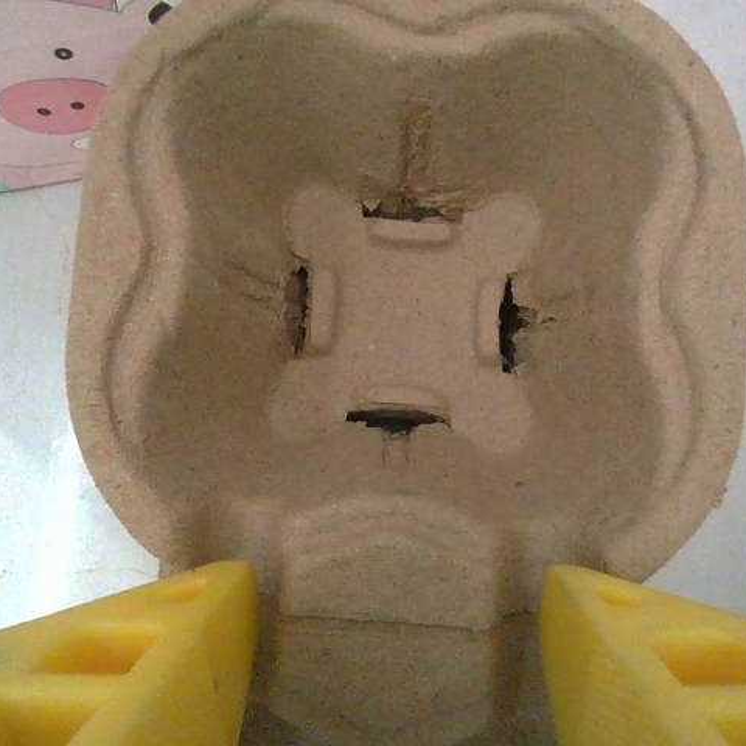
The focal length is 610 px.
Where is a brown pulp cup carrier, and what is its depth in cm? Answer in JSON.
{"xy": [409, 322], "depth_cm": 13.1}
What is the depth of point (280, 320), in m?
0.13
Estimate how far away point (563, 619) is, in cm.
8.2
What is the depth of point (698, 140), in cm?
9.5
